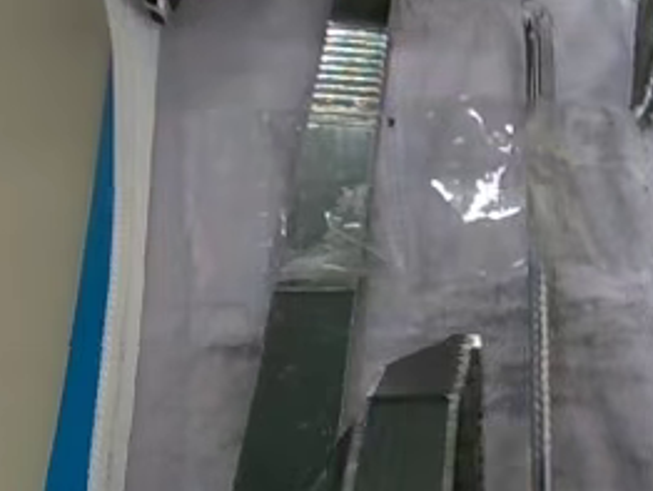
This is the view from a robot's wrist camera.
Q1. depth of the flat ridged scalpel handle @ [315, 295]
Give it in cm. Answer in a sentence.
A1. I'd say 12.9cm.

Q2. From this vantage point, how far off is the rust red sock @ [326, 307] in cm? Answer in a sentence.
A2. The camera can't see the rust red sock from here.

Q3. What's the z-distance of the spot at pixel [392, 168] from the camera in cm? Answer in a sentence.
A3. Its depth is about 14.2cm.

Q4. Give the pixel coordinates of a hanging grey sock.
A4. This photo doesn't show any hanging grey sock.

